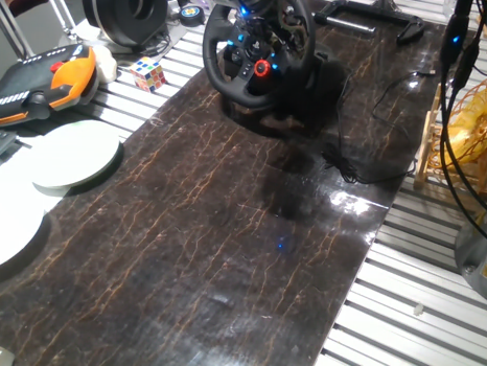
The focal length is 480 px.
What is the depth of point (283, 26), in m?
0.808
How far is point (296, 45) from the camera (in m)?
0.850
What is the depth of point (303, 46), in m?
0.835
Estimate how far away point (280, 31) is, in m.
0.825
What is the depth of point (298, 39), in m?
0.818
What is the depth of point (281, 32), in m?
0.827
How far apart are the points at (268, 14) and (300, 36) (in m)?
0.066
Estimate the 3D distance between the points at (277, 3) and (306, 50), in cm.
12.5
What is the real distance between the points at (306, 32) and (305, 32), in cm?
0.4
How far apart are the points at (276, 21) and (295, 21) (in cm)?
3.2
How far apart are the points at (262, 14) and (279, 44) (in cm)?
14.8
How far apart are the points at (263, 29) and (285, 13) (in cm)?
6.2
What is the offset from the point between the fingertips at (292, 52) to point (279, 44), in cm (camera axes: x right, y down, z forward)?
-2.4, -1.7, 0.5
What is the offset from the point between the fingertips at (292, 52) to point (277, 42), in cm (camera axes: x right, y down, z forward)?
-2.8, -1.9, -0.2
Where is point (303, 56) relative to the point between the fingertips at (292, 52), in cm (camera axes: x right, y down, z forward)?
2.2, 1.4, -2.5
